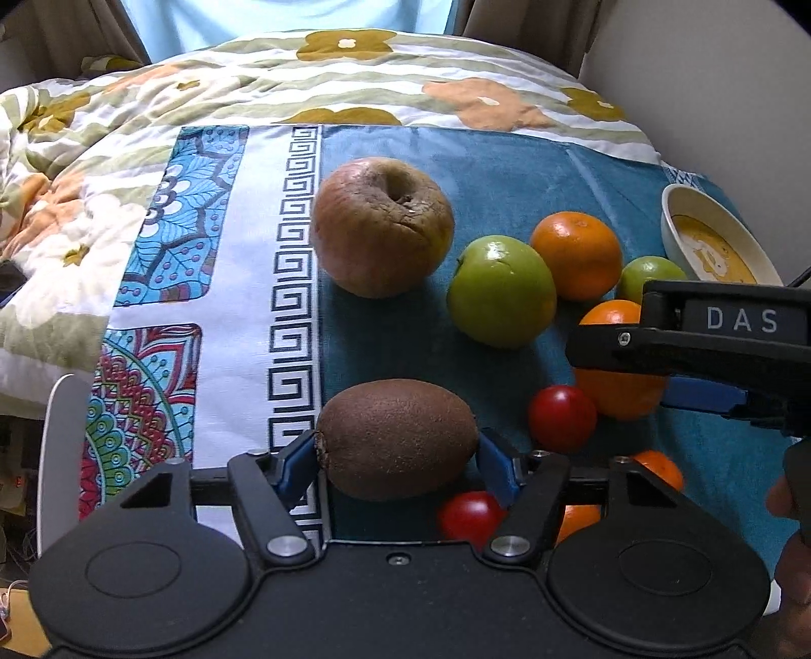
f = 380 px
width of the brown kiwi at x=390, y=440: 0.059 m
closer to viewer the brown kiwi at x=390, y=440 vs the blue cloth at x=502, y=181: The brown kiwi
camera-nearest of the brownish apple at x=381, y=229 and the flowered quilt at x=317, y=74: The brownish apple
